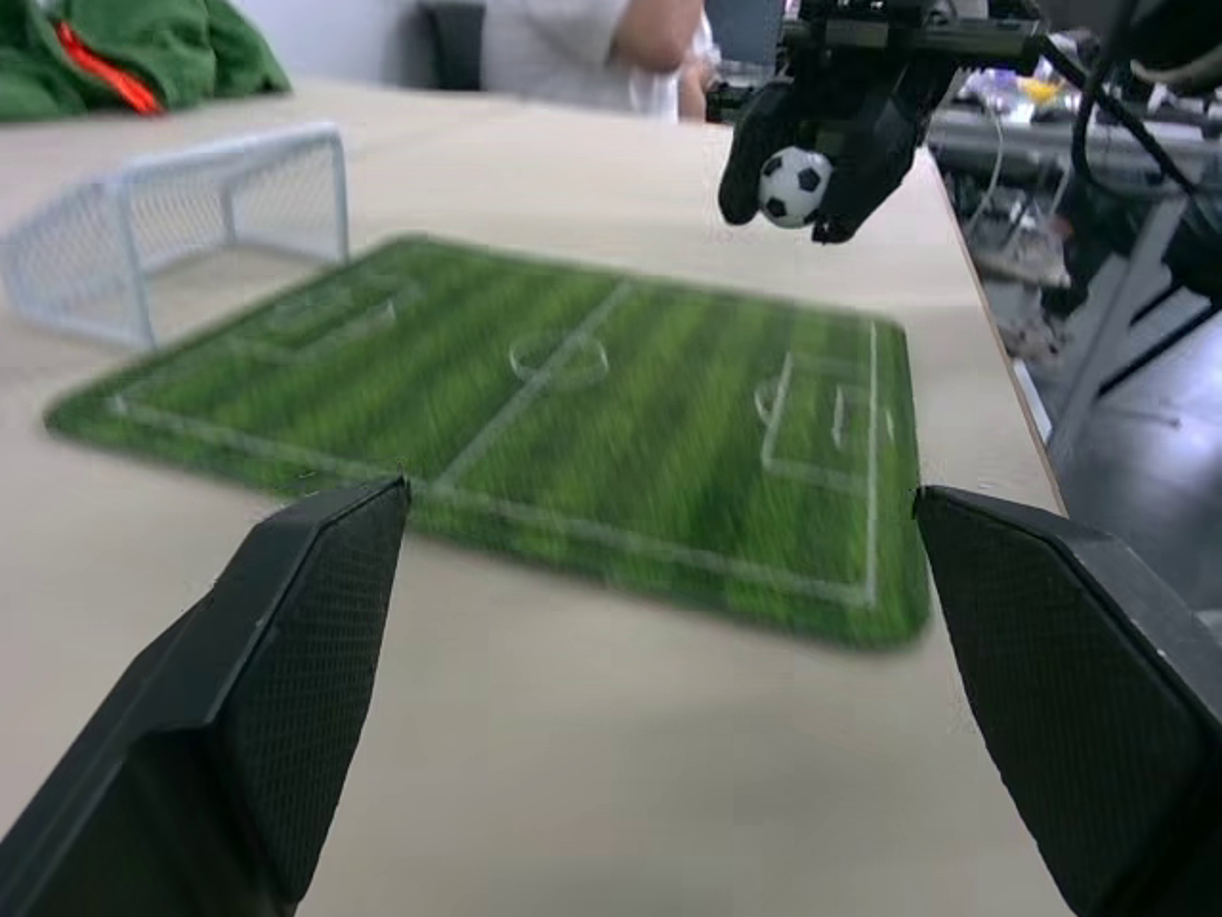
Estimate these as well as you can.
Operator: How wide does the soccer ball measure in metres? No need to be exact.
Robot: Around 0.02 m.
